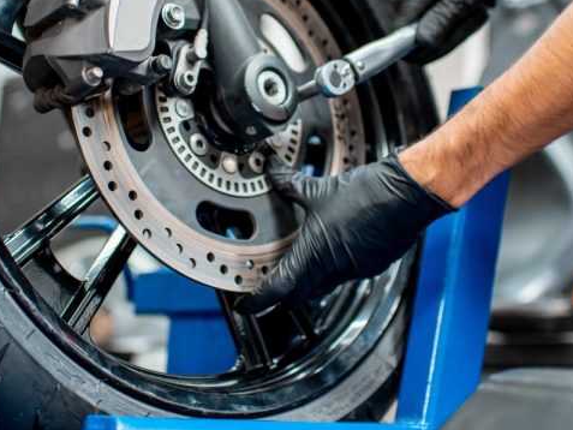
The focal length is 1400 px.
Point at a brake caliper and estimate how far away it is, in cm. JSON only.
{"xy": [95, 27], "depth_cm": 99.0}
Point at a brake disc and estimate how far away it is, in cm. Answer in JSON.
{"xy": [209, 173], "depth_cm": 109.9}
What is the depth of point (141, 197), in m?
1.053
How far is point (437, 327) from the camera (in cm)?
112.5
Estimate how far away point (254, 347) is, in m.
1.138
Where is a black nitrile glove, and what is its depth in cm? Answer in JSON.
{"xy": [344, 230], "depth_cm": 105.4}
